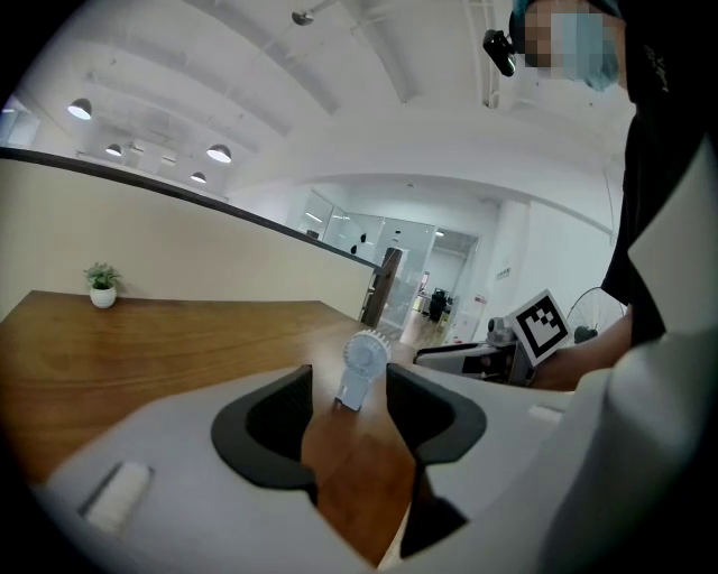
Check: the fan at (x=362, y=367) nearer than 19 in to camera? Yep
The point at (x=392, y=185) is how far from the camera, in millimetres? 3756
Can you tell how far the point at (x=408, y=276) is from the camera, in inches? 142.5
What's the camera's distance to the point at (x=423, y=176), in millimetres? 1653
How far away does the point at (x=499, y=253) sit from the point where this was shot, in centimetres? 207.2
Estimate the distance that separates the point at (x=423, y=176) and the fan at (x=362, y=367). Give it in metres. 2.099
